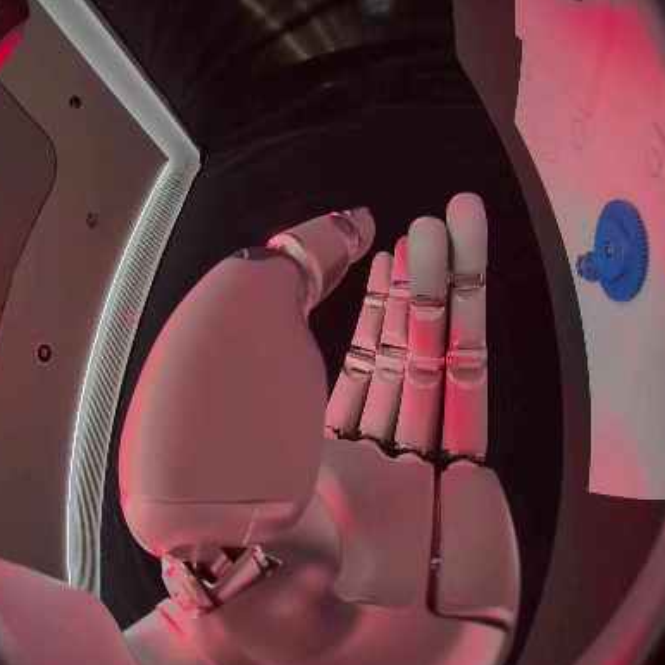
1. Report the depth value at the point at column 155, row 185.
around 129.8 cm
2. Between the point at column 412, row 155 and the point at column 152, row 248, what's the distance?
around 165.2 cm
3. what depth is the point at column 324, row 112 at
around 101.2 cm
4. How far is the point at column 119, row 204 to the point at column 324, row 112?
around 144.6 cm
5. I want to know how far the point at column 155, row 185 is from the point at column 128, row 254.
around 49.6 cm
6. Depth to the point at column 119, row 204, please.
around 107.0 cm
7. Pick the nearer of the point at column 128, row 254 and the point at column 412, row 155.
the point at column 412, row 155
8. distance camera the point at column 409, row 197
around 77.4 cm
